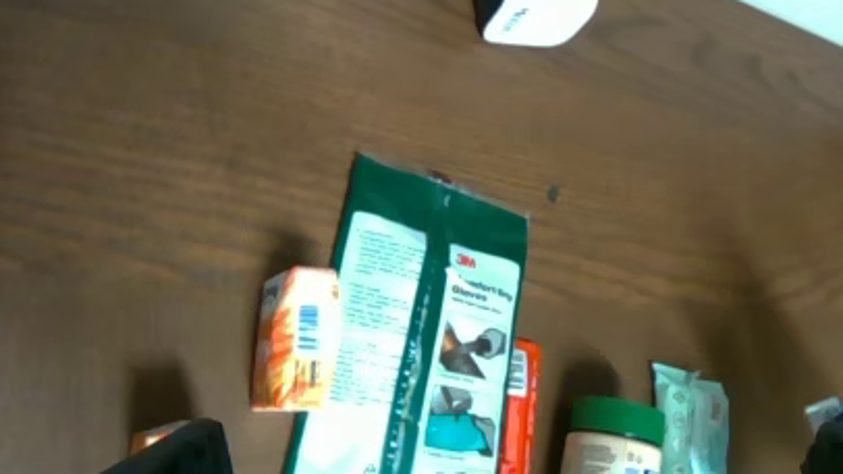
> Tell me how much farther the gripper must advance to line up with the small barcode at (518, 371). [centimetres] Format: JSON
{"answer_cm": 30.8}
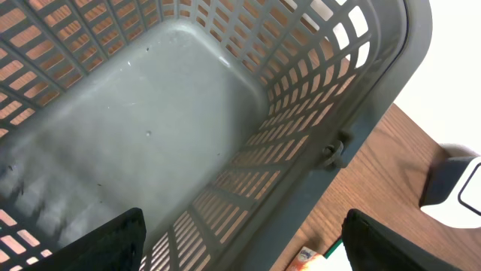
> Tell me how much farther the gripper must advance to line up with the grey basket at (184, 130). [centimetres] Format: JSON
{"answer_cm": 26.8}
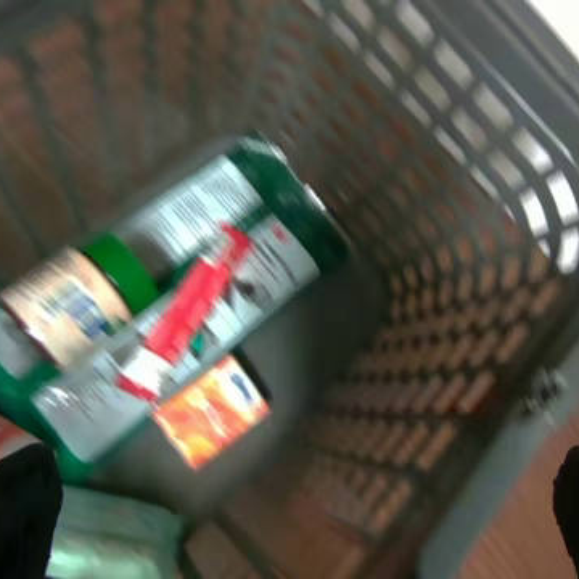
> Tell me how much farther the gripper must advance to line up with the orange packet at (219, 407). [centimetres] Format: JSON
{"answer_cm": 24.4}
